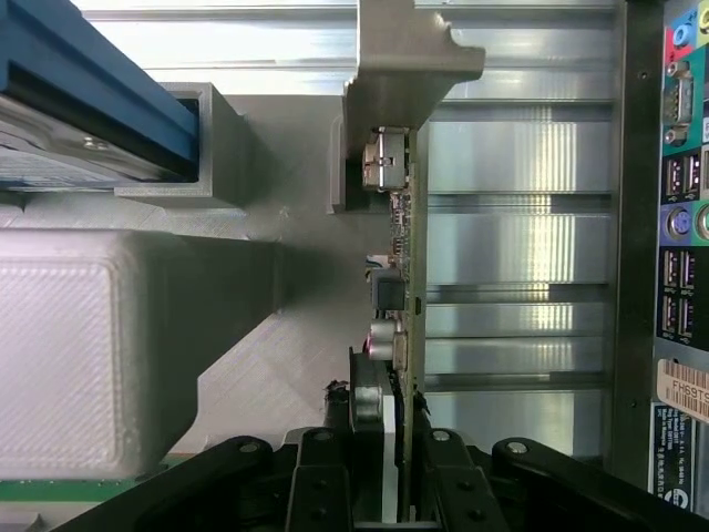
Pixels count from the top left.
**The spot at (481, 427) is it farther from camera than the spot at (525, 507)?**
yes

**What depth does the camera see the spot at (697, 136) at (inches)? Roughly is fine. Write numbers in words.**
six inches

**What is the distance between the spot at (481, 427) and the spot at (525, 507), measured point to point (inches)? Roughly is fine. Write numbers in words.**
four inches

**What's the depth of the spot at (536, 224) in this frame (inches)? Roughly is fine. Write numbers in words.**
eight inches

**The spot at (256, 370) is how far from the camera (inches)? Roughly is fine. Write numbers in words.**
seven inches

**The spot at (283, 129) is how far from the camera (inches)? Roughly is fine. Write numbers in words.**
seven inches

